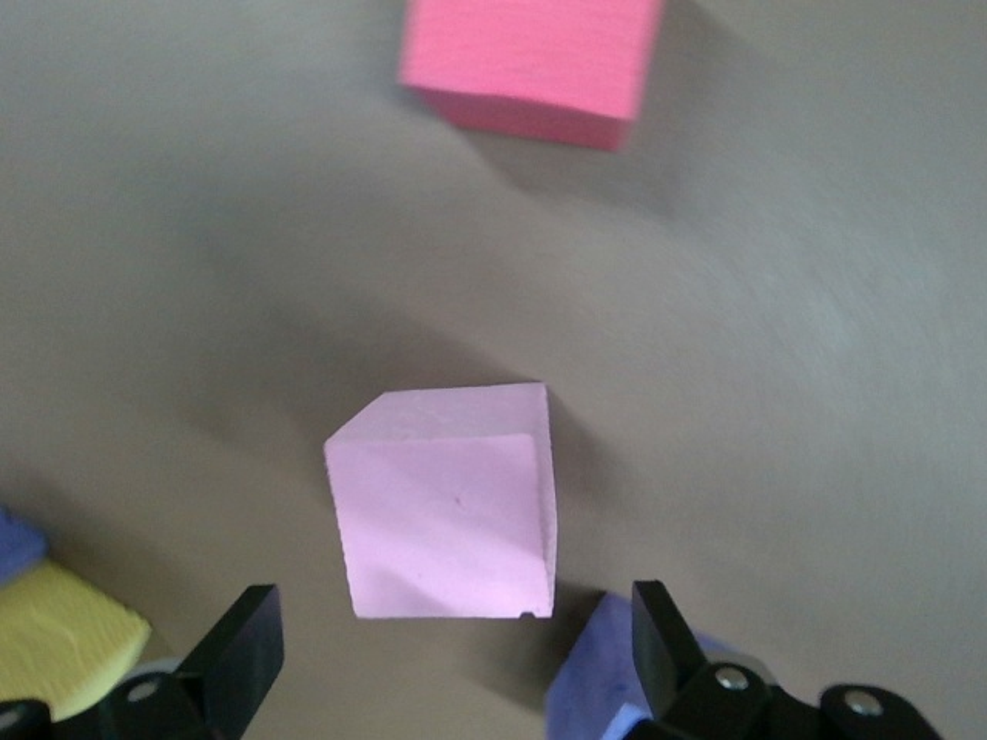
(1) Could you tell me how far to the left or right the purple block at pixel column 22, row 543 is from the fingers? No need to be exact.
Solution: 8 inches left
(2) Distance, please: fingertips to the yellow block at pixel column 70, row 640. No need to be exact.
Solution: 8 inches
(3) Within 0.6 inches, is the end effector aimed at the pink block at pixel column 440, row 474? Write 1 for yes and 0 for no.
Solution: 0
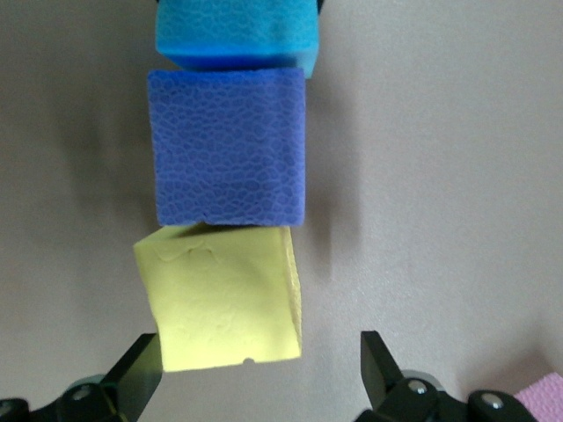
(4) Could you tell me how far to the left or right the pink block at pixel column 542, row 397 is from the fingers? No need to be exact.
Solution: 7 inches right
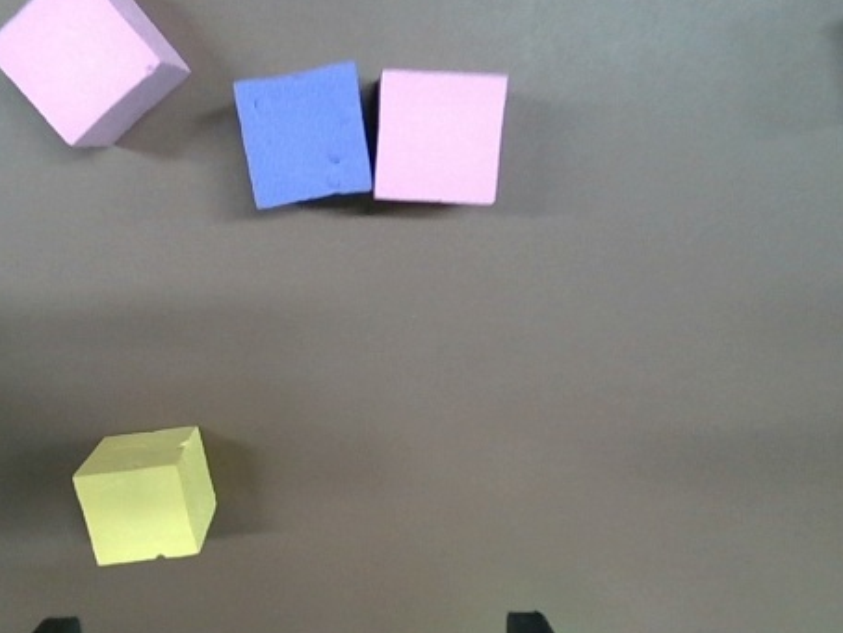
(5) Could you tell me how far to the left or right the yellow block at pixel column 143, row 485 is from the fingers? No need to be exact.
Solution: 4 inches left
